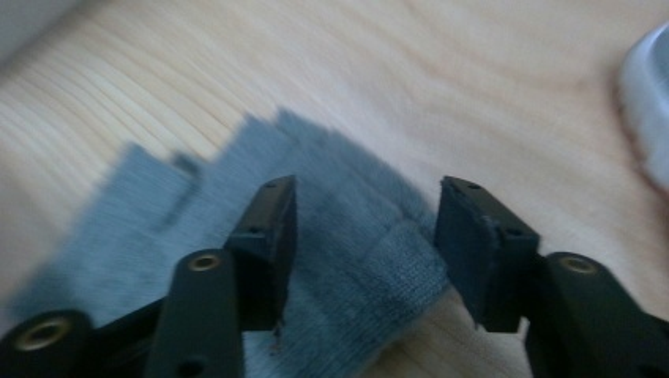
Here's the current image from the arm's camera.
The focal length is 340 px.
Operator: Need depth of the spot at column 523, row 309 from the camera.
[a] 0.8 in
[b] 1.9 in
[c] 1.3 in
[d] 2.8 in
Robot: [d] 2.8 in
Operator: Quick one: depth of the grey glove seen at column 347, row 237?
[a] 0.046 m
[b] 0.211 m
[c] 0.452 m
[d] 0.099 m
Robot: [d] 0.099 m
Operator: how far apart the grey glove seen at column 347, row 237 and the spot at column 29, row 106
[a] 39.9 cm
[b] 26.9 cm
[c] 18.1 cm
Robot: [c] 18.1 cm
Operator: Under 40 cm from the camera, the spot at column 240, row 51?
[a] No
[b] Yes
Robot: [b] Yes
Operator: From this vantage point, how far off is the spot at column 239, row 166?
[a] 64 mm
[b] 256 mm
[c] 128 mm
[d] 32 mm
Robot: [c] 128 mm
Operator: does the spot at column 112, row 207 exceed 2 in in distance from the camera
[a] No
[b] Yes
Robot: [b] Yes
